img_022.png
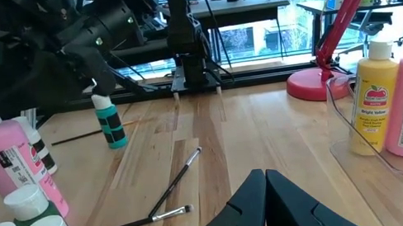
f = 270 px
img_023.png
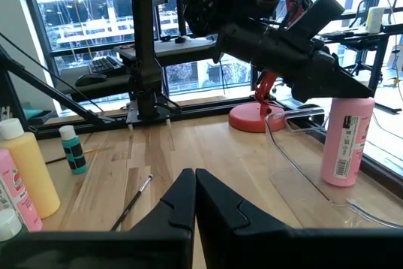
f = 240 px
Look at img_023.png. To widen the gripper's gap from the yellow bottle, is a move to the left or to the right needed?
right
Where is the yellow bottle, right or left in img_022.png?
right
